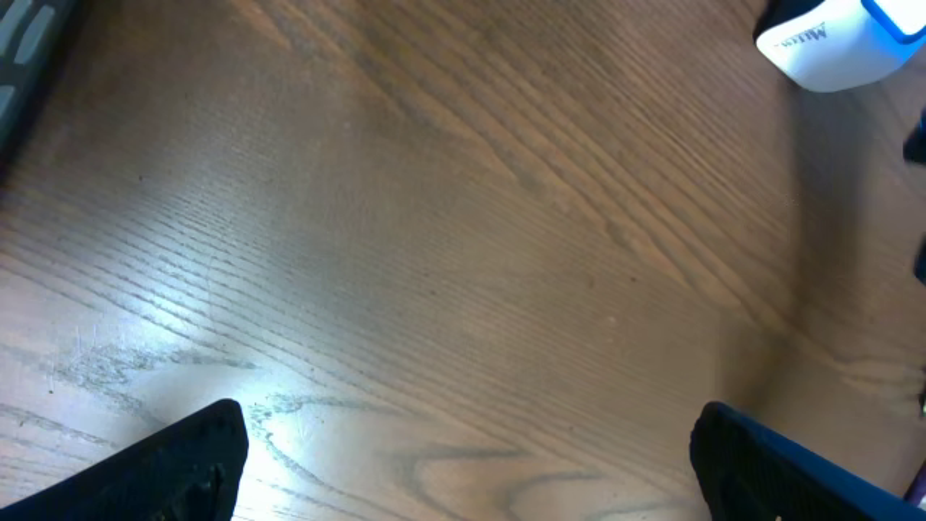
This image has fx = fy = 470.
Query: What lateral correction lines the TCP up with the white barcode scanner (m)? Answer in JSON. Count right as positive.
Result: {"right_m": 0.255}
Query: please estimate depth for the white barcode scanner
Answer in m. Answer in JSON.
Result: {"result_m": 0.320}
